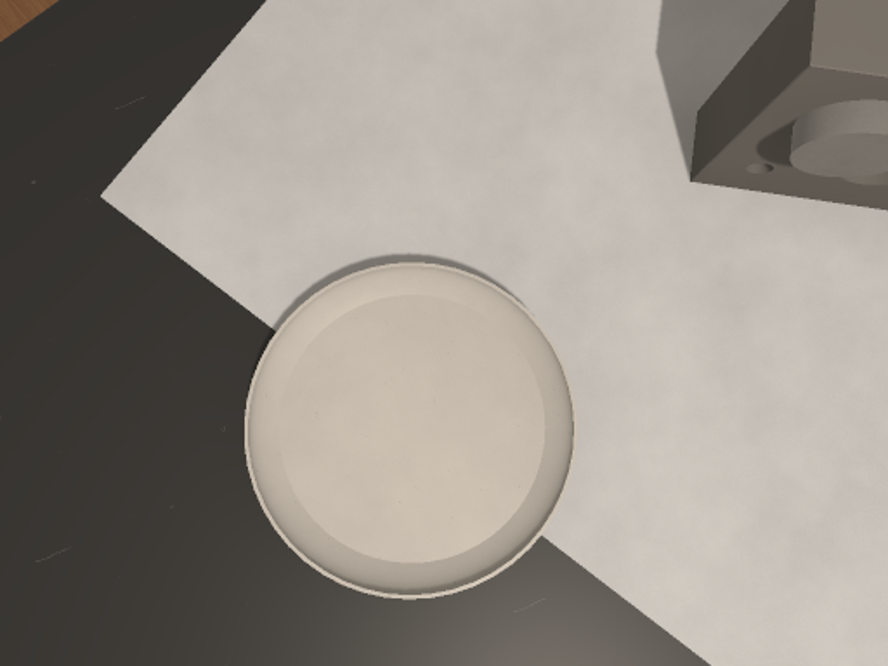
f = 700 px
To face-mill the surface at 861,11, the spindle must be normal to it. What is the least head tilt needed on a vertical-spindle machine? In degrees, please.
0 deg

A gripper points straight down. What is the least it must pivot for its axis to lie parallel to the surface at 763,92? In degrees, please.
0 deg

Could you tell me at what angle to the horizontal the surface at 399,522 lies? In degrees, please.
0 deg

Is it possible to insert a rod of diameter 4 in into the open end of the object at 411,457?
yes

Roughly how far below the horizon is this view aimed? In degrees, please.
83 deg

